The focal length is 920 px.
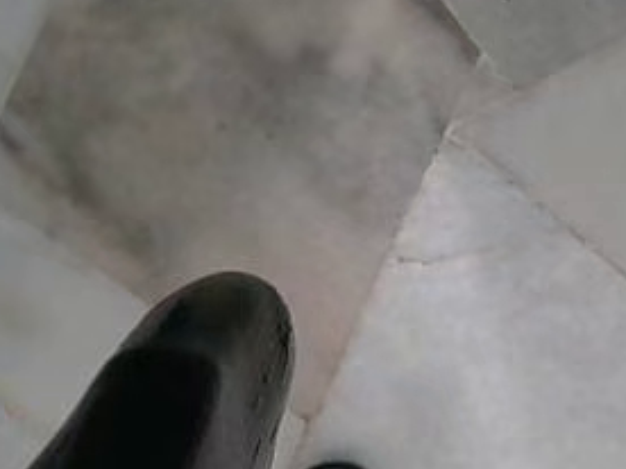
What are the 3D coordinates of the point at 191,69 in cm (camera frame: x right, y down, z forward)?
(-8.6, -11.7, 67.5)

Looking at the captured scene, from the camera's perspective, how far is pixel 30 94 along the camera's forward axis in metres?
0.690

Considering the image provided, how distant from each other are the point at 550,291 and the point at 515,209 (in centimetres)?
6.1

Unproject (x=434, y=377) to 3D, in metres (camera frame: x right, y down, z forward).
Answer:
(0.083, 0.098, 0.621)

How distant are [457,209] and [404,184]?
0.040 m

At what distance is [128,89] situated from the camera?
679 millimetres

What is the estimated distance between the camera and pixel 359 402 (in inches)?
24.59

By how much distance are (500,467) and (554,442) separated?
0.134ft

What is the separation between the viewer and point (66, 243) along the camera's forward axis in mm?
667

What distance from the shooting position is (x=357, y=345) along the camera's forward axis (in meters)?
0.630

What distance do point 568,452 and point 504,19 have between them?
304 millimetres

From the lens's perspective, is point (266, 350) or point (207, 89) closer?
point (266, 350)

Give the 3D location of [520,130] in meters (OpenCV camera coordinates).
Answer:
(0.145, -0.072, 0.638)

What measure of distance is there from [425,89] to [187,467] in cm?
60.5

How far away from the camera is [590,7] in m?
0.646

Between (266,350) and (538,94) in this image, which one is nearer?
(266,350)

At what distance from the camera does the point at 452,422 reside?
2.018 feet

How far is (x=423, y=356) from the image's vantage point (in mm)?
624

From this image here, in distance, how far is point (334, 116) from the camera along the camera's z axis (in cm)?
65.5

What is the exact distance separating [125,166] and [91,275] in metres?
0.081
